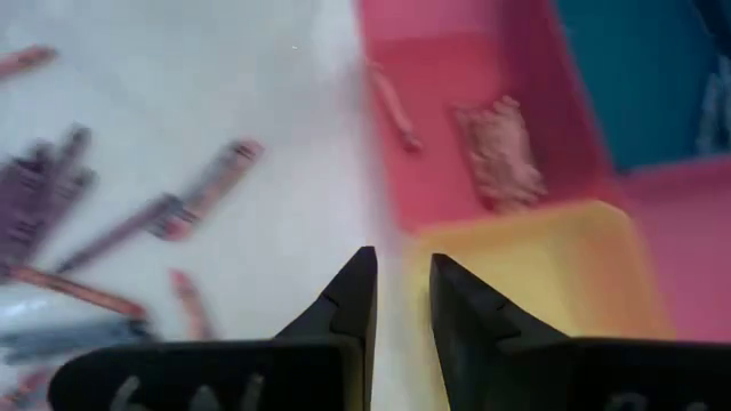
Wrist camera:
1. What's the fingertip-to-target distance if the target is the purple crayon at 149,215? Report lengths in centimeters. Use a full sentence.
The straight-line distance between the gripper tips and the purple crayon at 149,215 is 21.9 cm.
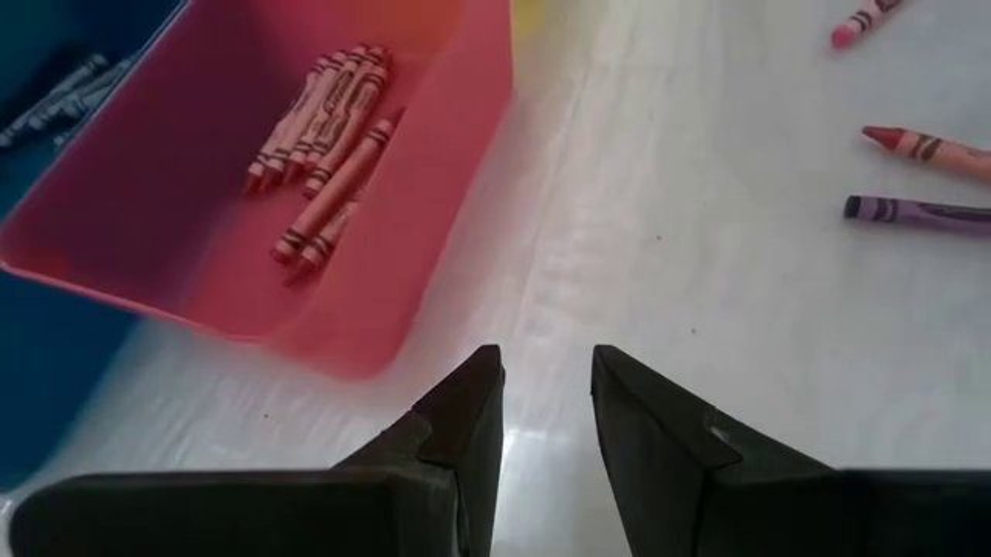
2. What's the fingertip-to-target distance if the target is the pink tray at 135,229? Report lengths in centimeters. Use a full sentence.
The straight-line distance between the gripper tips and the pink tray at 135,229 is 18.4 cm.
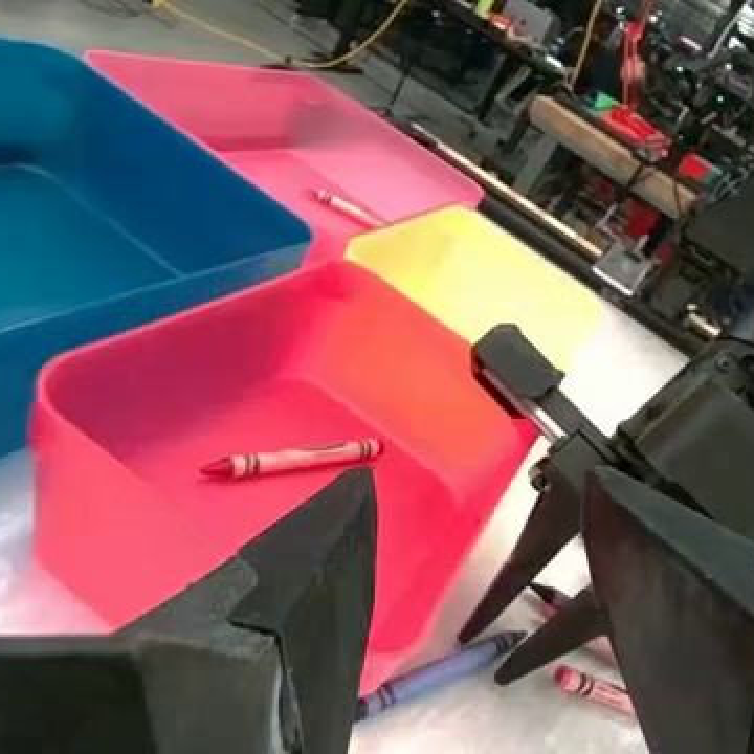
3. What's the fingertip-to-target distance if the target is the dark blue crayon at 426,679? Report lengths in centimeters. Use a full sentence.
The straight-line distance between the gripper tips and the dark blue crayon at 426,679 is 16.5 cm.
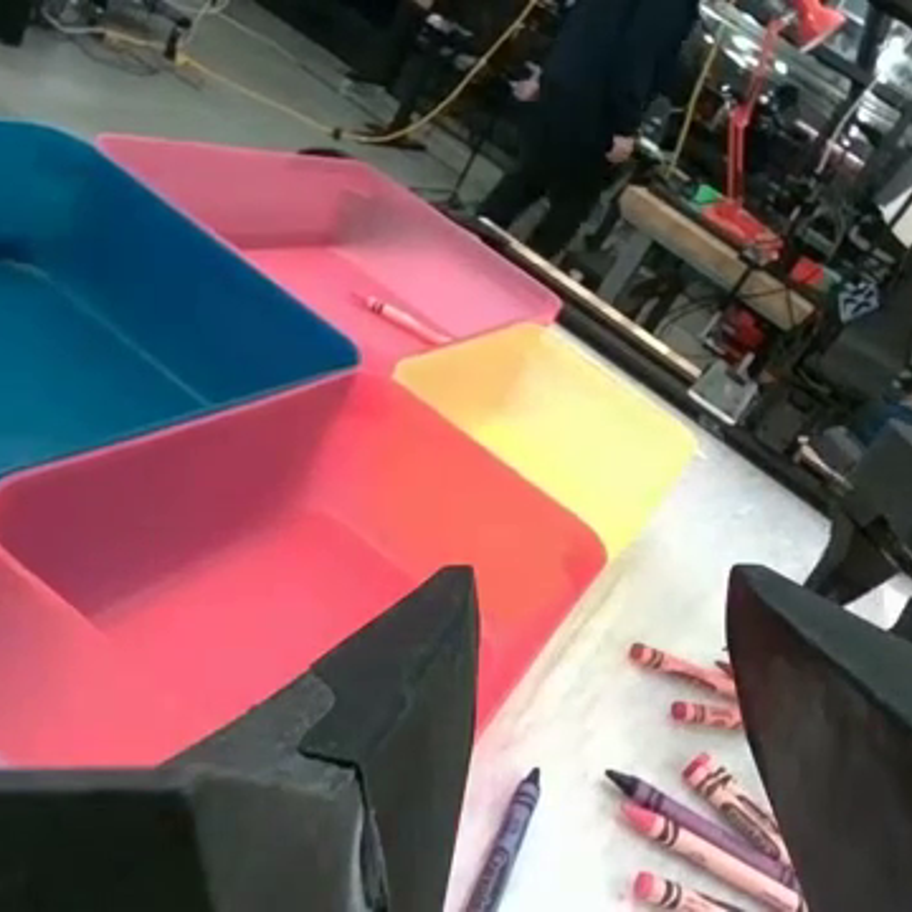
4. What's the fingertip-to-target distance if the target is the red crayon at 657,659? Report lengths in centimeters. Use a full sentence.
The straight-line distance between the gripper tips and the red crayon at 657,659 is 31.5 cm.
